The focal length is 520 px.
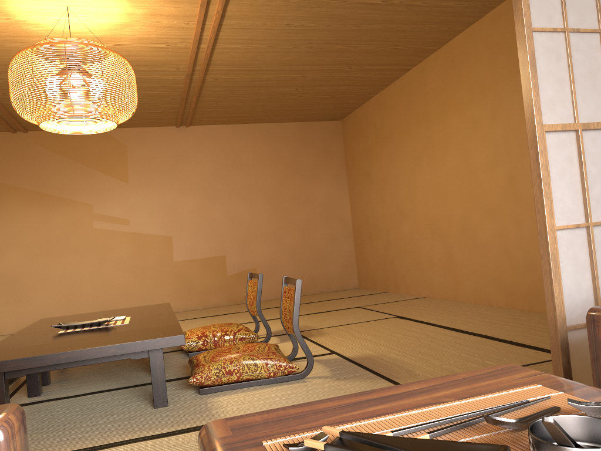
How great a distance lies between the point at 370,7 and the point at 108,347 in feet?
10.3

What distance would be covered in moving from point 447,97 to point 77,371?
4.03m

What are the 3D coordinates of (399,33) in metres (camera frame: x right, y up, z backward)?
(0.88, 1.79, -4.60)

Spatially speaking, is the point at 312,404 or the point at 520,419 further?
the point at 312,404

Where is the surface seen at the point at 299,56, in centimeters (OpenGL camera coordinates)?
(-1, 169, -492)

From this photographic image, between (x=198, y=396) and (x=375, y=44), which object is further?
(x=375, y=44)

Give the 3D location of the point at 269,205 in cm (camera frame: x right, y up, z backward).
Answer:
(-44, 43, -737)

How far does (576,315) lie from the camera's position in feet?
8.72

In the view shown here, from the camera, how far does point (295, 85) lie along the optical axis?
19.0 feet

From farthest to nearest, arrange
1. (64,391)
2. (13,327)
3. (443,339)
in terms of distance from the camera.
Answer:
(13,327) > (443,339) > (64,391)

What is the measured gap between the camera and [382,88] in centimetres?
626

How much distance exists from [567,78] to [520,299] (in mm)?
2136

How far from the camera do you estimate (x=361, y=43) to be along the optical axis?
4745mm

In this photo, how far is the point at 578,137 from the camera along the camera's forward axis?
5.11ft

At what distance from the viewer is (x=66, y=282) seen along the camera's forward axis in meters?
6.60

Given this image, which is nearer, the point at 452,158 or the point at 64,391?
the point at 64,391

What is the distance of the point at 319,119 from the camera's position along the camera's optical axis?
7.52 meters

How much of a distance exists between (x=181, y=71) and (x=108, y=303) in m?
3.29

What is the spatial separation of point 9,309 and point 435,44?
5.77m

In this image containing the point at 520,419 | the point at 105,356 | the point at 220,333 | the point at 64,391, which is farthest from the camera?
the point at 220,333

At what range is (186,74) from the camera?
16.5 ft

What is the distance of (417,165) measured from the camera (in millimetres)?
5734

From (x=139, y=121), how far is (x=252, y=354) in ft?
15.3
